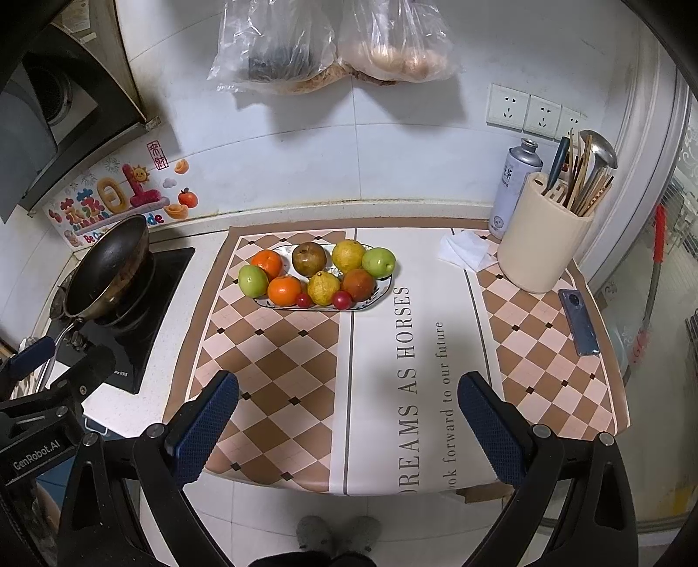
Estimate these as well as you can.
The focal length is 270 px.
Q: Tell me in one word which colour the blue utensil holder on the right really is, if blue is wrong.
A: Beige
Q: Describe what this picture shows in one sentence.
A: Two dark robot gripper arms reach over a kitchen counter with a brown checkered mat, a plate of assorted fruit, a pan on a black stove and a holder full of utensils.
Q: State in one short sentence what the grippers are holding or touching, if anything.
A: The grippers aren't holding anything.
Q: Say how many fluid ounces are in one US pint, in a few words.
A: 16 fluid ounces
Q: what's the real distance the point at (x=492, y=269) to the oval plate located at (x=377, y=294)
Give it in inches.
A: 10.3
